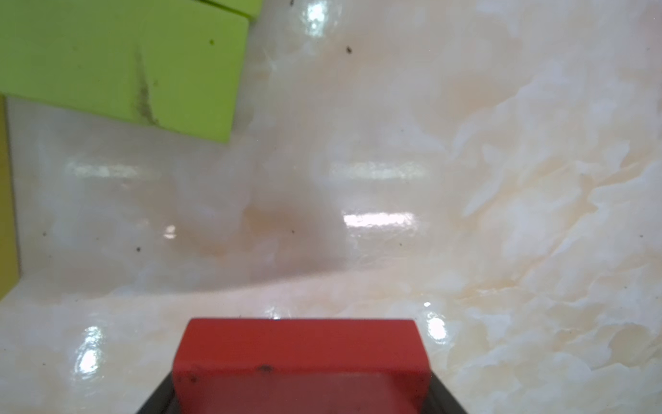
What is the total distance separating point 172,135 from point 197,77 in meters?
0.024

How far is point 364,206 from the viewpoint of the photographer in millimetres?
117

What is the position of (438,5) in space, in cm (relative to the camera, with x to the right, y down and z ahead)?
(3.1, -5.6, 9.7)

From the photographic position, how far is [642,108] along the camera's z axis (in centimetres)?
12.9

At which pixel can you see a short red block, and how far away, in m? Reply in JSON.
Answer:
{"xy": [297, 348], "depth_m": 0.079}

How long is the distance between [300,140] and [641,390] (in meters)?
0.247

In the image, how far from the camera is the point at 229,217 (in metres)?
0.106

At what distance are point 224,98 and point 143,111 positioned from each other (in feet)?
0.064

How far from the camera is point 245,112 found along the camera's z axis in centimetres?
9.4

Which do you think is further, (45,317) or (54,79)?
(45,317)

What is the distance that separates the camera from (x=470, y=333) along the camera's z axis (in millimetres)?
156

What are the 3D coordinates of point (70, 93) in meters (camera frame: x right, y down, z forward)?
(-0.061, -0.025, 0.069)

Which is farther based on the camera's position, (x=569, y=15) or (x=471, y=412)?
(x=471, y=412)

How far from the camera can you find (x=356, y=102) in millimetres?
102

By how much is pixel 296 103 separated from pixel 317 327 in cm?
6.1

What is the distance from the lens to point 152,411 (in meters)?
0.071

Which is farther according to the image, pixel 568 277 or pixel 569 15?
pixel 568 277

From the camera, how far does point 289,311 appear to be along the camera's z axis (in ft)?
0.416
